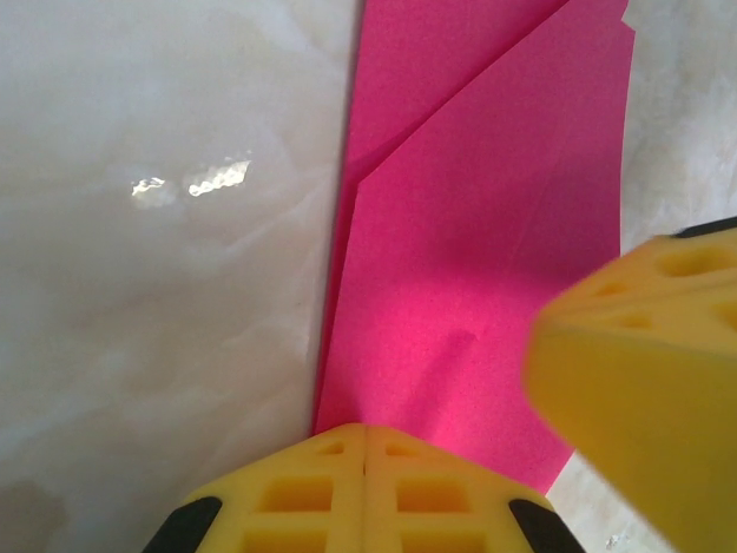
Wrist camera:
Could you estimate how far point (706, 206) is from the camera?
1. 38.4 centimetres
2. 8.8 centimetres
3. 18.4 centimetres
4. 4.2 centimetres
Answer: 3
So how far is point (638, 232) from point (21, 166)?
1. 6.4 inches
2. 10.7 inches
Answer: 1
